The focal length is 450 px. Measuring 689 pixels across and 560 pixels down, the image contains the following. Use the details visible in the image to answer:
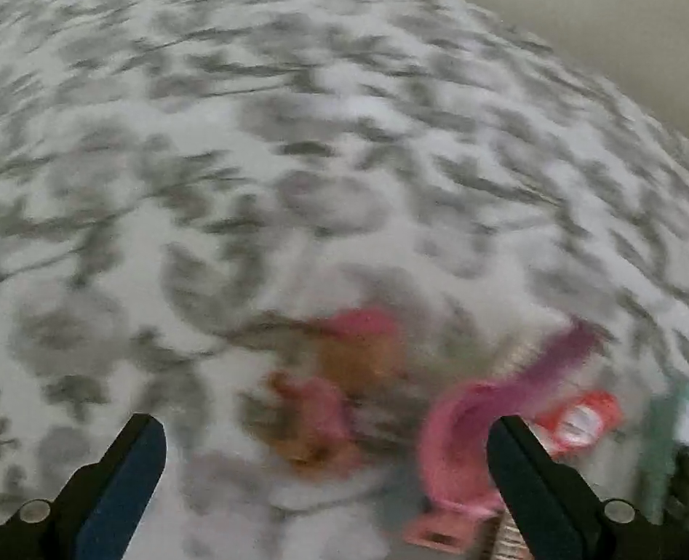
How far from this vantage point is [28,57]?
294 mm

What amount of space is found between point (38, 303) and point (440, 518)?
231 mm

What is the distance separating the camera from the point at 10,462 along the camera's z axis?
0.540ft

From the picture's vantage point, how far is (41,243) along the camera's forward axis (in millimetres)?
219

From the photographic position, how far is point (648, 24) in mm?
339

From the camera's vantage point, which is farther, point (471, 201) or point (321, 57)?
point (321, 57)

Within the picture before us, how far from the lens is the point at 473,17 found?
0.391m

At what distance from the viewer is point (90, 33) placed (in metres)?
0.314

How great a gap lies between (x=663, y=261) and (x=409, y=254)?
0.695ft

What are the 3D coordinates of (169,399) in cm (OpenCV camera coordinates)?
(-8.3, 5.6, 19.5)

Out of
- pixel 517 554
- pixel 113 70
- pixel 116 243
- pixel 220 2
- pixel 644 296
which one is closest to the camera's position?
pixel 517 554

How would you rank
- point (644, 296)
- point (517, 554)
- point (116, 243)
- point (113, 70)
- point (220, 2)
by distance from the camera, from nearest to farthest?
point (517, 554), point (116, 243), point (644, 296), point (113, 70), point (220, 2)

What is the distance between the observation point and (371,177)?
0.271 m

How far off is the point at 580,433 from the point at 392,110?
23.9 cm

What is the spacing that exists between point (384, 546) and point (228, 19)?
1.326 feet

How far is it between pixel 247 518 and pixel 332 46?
336 mm

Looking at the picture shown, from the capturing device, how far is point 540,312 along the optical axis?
0.808 ft

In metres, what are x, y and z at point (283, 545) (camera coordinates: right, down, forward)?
(-0.026, 0.119, 0.174)

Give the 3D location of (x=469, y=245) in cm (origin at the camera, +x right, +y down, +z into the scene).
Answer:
(7.5, -2.1, 25.9)

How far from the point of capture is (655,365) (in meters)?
0.243

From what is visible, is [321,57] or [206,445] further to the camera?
[321,57]

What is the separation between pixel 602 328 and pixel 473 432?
13.4 cm

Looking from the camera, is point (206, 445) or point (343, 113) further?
point (343, 113)
